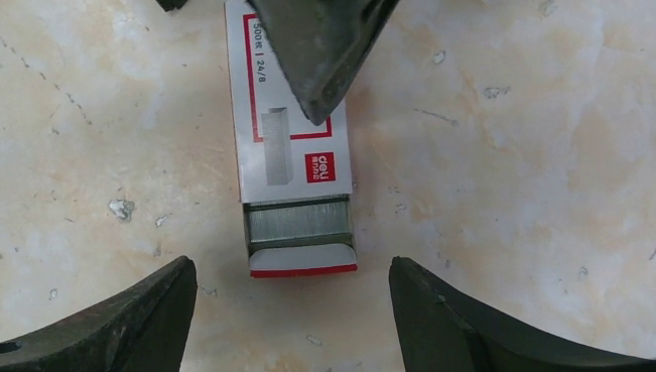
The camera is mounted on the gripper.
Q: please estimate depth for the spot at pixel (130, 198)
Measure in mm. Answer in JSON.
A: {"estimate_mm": 153}
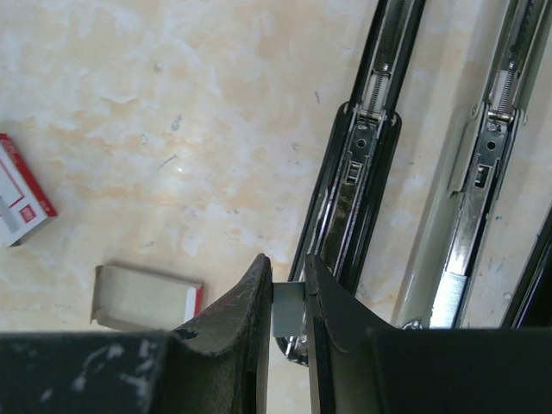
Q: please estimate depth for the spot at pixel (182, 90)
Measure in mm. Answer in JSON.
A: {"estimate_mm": 241}
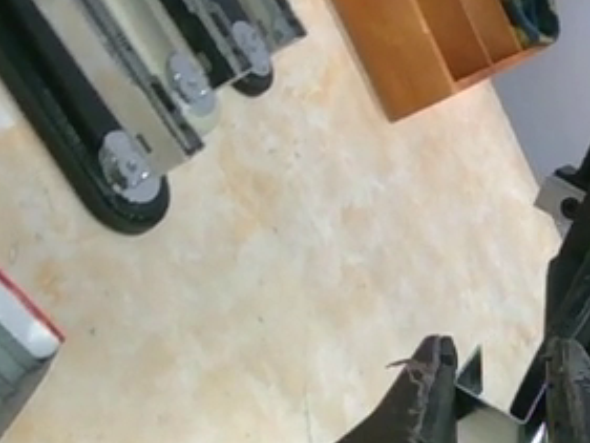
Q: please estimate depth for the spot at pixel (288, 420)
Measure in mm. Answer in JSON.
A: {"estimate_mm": 395}
